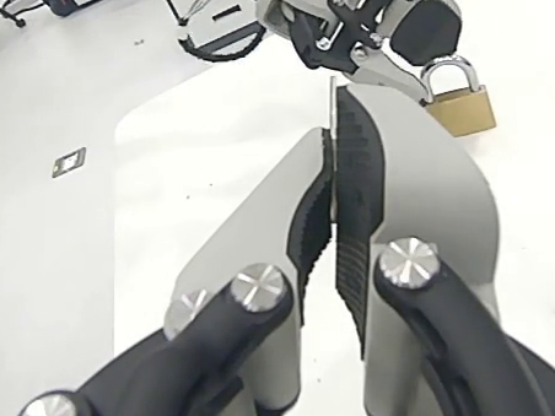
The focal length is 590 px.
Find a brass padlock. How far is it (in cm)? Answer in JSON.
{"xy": [462, 112], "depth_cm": 39.1}
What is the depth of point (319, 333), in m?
0.325
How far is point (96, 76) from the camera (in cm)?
285.1
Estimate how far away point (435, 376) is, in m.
0.078
